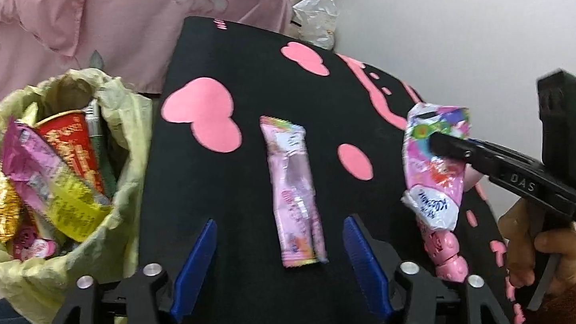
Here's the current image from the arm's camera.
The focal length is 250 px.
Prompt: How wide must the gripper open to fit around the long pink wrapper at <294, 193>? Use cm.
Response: around 3.0 cm

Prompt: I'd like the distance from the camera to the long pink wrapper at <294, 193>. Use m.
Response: around 0.163 m

